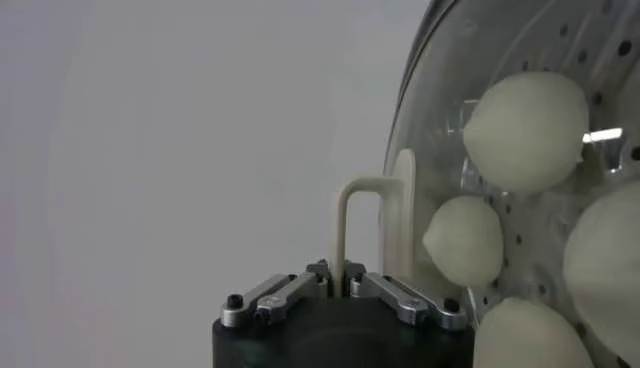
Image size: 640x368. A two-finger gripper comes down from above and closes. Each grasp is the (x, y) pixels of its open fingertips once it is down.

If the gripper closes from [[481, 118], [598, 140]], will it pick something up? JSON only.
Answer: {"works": true}

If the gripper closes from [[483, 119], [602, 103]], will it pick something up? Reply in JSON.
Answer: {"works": true}

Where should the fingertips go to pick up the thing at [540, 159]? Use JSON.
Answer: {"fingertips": [[523, 63], [527, 200]]}

